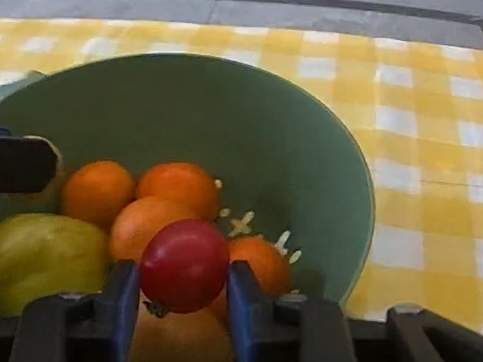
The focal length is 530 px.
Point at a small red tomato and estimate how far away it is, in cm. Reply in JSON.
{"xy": [182, 269], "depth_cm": 13.9}
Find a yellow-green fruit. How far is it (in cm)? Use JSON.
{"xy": [29, 256], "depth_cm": 21.6}
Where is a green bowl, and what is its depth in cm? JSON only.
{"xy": [288, 161], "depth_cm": 26.3}
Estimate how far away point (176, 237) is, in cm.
14.4
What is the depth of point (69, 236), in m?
0.23
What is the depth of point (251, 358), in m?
0.10
